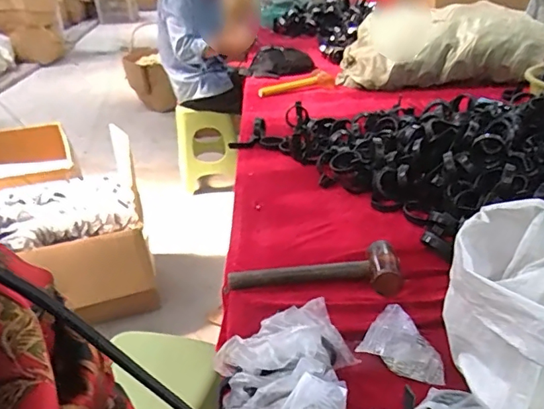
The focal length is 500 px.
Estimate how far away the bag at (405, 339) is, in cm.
73.2
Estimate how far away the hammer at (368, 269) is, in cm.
87.3
